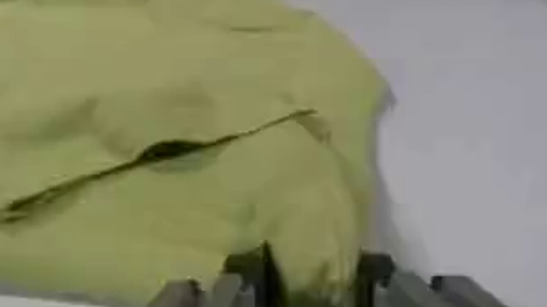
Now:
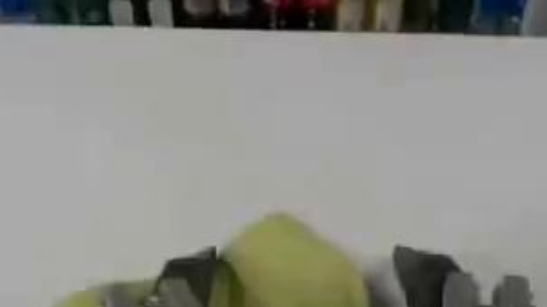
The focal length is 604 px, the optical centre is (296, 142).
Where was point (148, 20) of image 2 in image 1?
hidden
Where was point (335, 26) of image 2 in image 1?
hidden
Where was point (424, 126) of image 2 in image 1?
out of view
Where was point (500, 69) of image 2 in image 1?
out of view
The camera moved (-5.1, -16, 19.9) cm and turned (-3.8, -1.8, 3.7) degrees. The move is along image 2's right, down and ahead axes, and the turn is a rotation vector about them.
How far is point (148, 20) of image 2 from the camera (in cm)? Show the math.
Same point in image 1: hidden, so can't triangulate
Depth ≈ 119.1 cm
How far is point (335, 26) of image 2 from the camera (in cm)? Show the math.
Same point in image 1: hidden, so can't triangulate
Depth ≈ 115.1 cm
